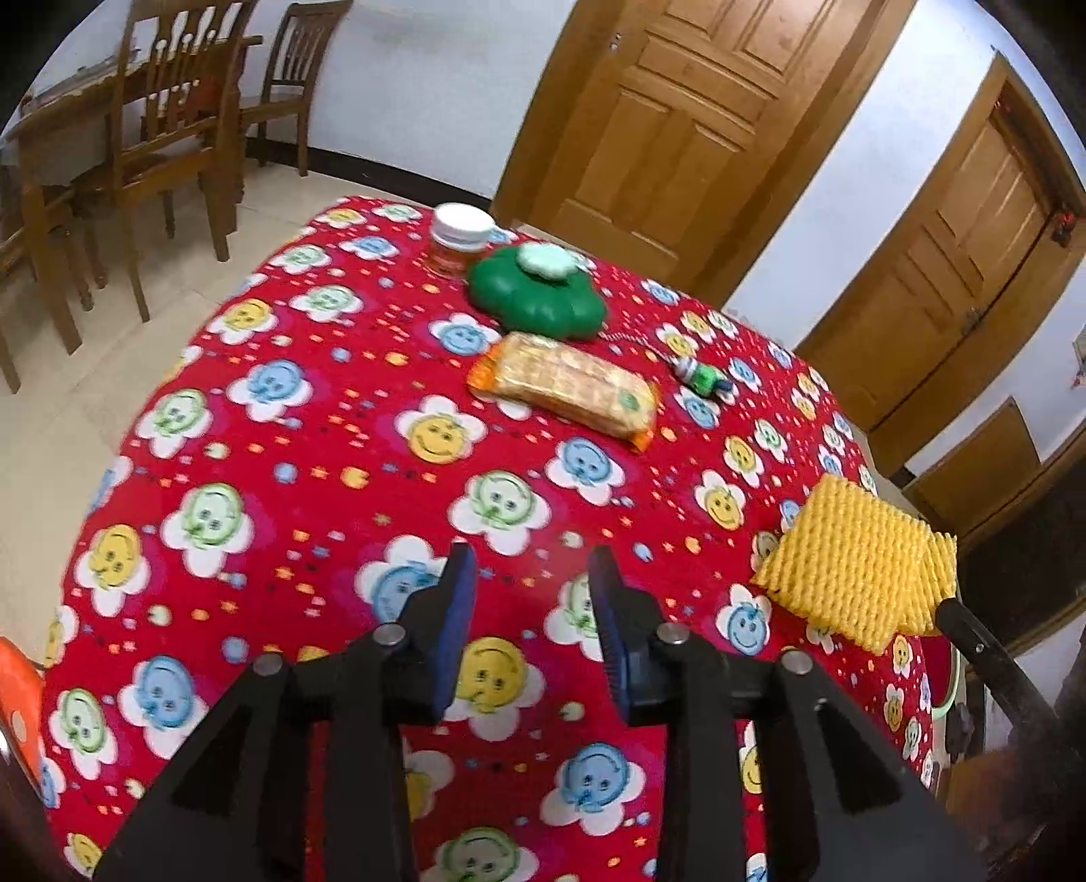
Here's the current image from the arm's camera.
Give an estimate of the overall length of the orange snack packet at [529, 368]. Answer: 96 mm.
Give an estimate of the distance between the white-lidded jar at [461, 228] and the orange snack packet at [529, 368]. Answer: 113 mm.
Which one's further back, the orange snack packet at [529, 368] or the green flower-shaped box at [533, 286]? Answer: The green flower-shaped box.
